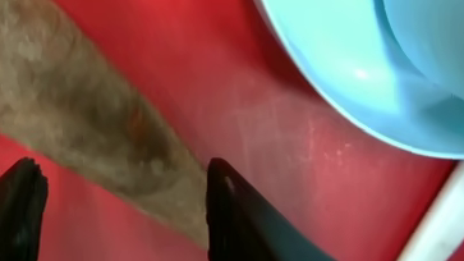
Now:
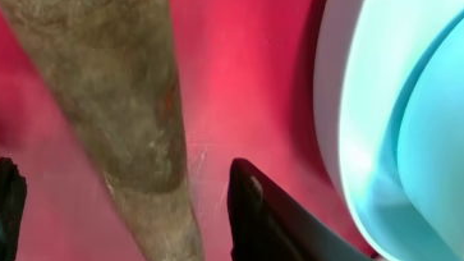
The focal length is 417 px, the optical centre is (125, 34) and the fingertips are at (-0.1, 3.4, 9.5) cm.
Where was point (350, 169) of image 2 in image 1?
[366, 86]
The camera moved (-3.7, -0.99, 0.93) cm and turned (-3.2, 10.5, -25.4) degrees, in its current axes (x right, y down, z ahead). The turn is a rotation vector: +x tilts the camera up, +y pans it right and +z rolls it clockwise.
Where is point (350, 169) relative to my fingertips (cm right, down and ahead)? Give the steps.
Same point in image 1: (366, 86)
Lens distortion: small
With the camera's turn undone = (366, 86) rotated by (3.2, -10.5, 25.4) degrees = (238, 134)
Parallax in x = 238 - 350 = -112 px
Pixels from centre = 238 - 125 = 113 px
Depth = (focal length · move right - pixels from centre · move ahead) / parallax = (417 · (-3.7) - 113 · 0.93) / (-112) = (-1542.9 - 105.09) / (-112) = -1647.99 / (-112) = 14.7 cm
Right of the camera = (x - centre x) · depth / focal length = (350 - 125) · 14.7 / 417 = 7.9 cm
Down from the camera = (y - centre y) · depth / focal length = (169 - 34) · 14.7 / 417 = 4.8 cm
From the fingertips = (right, down, depth) - fingertips = (7.9, 4.8, 14.7) - (-0.1, 3.4, 9.5) = (8.0, 1.4, 5.2) cm
Is that point where the fingertips would close? no
